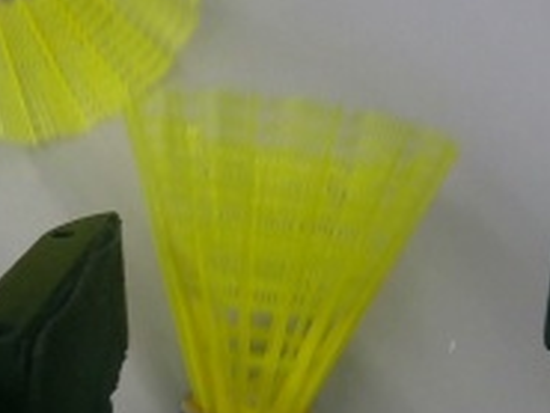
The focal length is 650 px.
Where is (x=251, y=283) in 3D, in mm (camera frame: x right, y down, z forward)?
(-4, 13, 111)

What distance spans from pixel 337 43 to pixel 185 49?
1.56 inches

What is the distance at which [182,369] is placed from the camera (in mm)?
144

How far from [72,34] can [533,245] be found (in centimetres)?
12.6

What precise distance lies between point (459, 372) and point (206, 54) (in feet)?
0.328

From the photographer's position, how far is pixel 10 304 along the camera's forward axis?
0.073 meters

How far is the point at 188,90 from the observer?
16.3 centimetres

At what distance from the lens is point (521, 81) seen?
0.173 metres

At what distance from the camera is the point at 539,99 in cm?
17.2

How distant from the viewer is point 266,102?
16.4cm

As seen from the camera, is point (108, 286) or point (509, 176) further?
point (509, 176)

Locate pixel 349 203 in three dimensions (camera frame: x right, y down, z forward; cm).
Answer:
(1.5, -0.1, 12.8)

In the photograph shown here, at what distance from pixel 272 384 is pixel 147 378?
5.0 cm

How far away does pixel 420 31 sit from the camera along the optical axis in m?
0.174

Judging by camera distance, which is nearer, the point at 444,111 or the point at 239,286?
the point at 239,286

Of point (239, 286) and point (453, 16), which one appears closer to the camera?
point (239, 286)

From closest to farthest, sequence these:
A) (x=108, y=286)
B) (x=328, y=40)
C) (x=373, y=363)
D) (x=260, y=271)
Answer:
(x=108, y=286), (x=260, y=271), (x=373, y=363), (x=328, y=40)

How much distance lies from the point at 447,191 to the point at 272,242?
2.53 inches

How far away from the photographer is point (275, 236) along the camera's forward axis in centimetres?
11.7

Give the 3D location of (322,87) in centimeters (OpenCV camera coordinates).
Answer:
(1.2, -3.1, 16.7)

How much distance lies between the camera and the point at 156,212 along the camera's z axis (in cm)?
12.1

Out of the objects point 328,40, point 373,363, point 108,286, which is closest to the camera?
point 108,286
